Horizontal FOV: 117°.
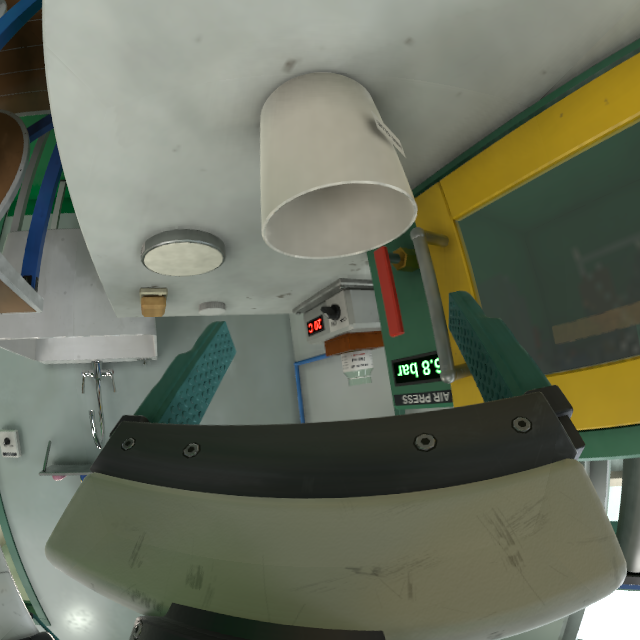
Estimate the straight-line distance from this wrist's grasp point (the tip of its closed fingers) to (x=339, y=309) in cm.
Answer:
46.6

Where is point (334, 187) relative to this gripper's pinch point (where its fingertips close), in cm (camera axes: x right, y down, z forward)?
(0.4, -10.5, 7.7)

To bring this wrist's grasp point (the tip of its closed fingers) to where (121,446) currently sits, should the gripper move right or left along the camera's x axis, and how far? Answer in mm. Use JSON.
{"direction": "left", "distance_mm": 59}

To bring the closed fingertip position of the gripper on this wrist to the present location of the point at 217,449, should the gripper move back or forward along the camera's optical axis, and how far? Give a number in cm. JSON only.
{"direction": "back", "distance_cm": 9.0}

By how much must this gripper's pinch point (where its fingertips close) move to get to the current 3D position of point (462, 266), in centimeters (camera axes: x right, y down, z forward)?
(12.0, -5.0, 10.7)

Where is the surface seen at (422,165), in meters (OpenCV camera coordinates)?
(0.101, -0.152, 0.272)

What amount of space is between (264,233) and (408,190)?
83 millimetres

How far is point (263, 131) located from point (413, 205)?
104 mm

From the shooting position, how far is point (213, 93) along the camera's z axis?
16.1 cm

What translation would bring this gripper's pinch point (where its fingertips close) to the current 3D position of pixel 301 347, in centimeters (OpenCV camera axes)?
(-9.9, 13.4, 140.0)

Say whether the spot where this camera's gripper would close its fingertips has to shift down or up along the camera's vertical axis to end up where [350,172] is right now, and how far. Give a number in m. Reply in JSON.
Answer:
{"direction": "up", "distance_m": 0.071}

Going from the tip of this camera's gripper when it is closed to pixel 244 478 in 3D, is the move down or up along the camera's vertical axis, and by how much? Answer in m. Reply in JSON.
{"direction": "down", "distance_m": 0.029}

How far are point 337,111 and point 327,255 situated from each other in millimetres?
101

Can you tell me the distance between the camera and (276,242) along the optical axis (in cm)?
19.6

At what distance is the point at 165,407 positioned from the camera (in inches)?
3.92

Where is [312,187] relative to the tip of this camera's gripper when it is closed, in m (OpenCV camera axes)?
(-0.011, -0.063, -0.017)

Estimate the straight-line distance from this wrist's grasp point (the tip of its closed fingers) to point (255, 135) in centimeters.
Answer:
16.5

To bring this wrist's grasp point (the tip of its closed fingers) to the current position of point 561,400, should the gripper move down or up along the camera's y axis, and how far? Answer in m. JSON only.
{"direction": "down", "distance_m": 0.020}

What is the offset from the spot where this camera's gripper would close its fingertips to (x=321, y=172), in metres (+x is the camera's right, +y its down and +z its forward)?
(-0.007, -0.071, -0.016)

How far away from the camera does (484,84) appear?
0.544 feet
